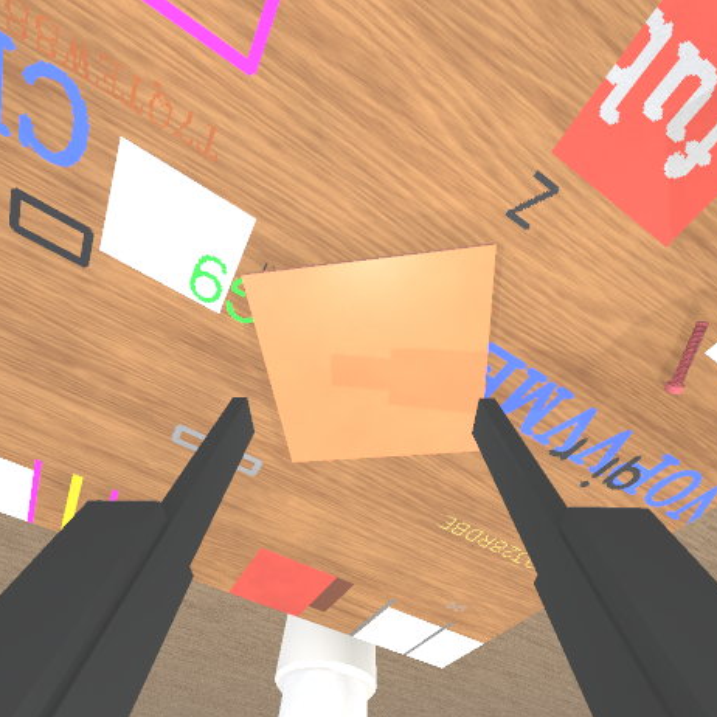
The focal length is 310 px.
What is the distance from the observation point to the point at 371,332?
0.137 m

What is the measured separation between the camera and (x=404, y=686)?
6.052 feet

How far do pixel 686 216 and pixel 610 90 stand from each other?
2.16 inches

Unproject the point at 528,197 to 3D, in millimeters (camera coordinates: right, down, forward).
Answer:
(63, -59, 121)

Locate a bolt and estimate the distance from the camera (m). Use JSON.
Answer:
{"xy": [686, 359], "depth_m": 0.141}

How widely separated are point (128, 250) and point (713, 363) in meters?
0.264

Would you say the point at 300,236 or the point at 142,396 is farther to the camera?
the point at 142,396

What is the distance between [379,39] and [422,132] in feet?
0.094

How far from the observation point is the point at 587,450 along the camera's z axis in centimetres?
16.8

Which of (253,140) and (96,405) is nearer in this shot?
(253,140)

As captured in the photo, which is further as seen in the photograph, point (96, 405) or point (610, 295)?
point (96, 405)

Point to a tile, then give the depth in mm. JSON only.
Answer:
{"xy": [377, 351], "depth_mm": 141}

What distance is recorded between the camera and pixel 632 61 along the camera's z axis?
105 mm

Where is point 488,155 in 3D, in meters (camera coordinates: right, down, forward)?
(0.045, -0.072, 0.116)

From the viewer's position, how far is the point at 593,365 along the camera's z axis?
0.148 meters

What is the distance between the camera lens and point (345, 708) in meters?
0.228

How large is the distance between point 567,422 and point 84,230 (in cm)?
23.9

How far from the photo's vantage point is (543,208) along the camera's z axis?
0.122 m

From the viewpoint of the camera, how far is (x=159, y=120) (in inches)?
4.47
